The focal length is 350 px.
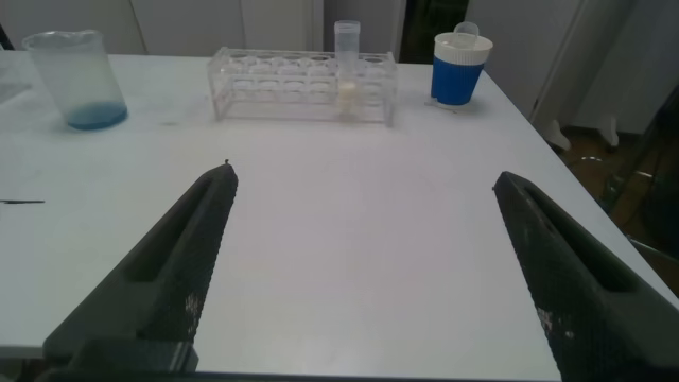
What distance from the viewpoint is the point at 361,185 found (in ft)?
1.19

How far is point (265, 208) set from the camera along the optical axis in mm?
332

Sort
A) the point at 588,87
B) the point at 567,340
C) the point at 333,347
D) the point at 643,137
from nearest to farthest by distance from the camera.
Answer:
the point at 567,340, the point at 333,347, the point at 643,137, the point at 588,87

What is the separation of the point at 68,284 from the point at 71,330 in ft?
0.84

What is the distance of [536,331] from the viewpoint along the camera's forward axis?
24.3cm

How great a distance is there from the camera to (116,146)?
0.41 m

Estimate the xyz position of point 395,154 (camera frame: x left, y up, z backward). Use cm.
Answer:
(-7.0, 4.8, -40.9)

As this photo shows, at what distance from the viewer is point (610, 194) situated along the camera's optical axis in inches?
39.66

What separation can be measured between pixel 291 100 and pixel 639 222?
1494mm

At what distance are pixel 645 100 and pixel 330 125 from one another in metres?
1.97

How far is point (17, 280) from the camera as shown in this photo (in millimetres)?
264

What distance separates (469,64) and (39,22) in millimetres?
1452

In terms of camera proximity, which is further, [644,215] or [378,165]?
[644,215]

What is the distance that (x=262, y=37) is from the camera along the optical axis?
1218mm

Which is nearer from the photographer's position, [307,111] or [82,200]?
[82,200]

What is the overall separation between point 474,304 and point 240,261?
0.614 feet

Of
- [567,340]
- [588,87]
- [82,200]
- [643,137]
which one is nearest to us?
[567,340]

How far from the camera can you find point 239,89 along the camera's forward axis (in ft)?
1.56

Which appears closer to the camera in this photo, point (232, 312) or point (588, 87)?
point (232, 312)

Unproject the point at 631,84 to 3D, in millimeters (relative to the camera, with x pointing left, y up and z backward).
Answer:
(-1420, 530, -1636)

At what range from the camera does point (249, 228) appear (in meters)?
0.31

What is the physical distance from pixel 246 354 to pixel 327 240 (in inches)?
4.49

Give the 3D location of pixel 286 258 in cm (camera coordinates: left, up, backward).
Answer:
(4.1, -5.3, -28.7)
